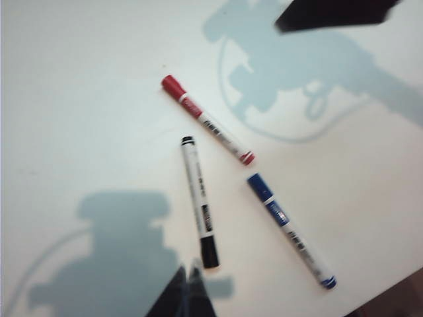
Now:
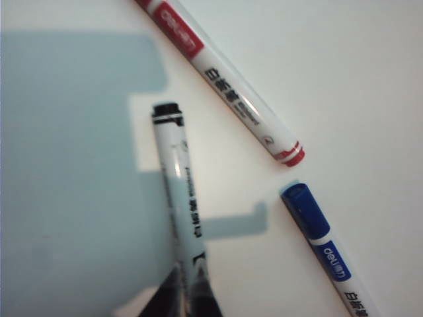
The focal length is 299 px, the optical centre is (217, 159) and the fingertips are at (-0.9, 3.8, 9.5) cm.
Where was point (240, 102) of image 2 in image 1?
[220, 134]
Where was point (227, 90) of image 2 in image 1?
[214, 129]
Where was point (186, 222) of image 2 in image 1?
[197, 188]
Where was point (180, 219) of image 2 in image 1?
[195, 187]
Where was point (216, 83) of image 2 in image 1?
[209, 126]
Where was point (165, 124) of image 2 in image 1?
[187, 144]
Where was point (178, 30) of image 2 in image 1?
[191, 107]
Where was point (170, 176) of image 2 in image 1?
[189, 167]
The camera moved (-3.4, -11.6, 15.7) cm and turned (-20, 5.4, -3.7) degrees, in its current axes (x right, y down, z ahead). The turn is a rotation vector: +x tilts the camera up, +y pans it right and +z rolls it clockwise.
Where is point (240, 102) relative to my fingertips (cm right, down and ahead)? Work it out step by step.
Match in image 1: (220, 134)
Lens distortion: small
With the camera's turn undone = (220, 134) rotated by (20, -5.4, 3.7) degrees = (196, 20)
Parallax in y = 20 − 102 = -82 px
Pixels from centre = 20 − 159 = -139 px
Depth = (focal length × move down − pixels from centre × move ahead) / parallax = (299 × (-11.6) − (-139) × 15.7) / (-82) = (-3468.4 − (-2182.3)) / (-82) = -1286.1 / (-82) = 15.7 cm
Right of the camera = (x − centre x) × depth / focal length = (240 − 217) × 15.7 / 299 = 1.2 cm
Down from the camera = (y − centre y) × depth / focal length = (102 − 159) × 15.7 / 299 = -3.0 cm
From the fingertips = (right, down, depth) − fingertips = (1.2, -3.0, 15.7) − (-0.9, 3.8, 9.5) = (2.1, -6.8, 6.2) cm
If I closed now, would that point be between the fingertips? no
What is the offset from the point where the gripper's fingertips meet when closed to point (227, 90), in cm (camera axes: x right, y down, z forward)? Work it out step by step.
Match in image 1: (214, 129)
Lens distortion: small
With the camera's turn undone = (214, 129) rotated by (20, -5.4, 3.7) degrees = (189, 13)
Parallax in y = 13 − 90 = -77 px
Pixels from centre = 13 − 159 = -146 px
Depth = (focal length × move down − pixels from centre × move ahead) / parallax = (299 × (-11.6) − (-146) × 15.7) / (-77) = (-3468.4 − (-2292.2)) / (-77) = -1176.2 / (-77) = 15.3 cm
Right of the camera = (x − centre x) × depth / focal length = (227 − 217) × 15.3 / 299 = 0.5 cm
Down from the camera = (y − centre y) × depth / focal length = (90 − 159) × 15.3 / 299 = -3.5 cm
From the fingertips = (right, down, depth) − fingertips = (0.5, -3.5, 15.3) − (-0.9, 3.8, 9.5) = (1.4, -7.3, 5.8) cm
If I closed now, would that point be between the fingertips? no
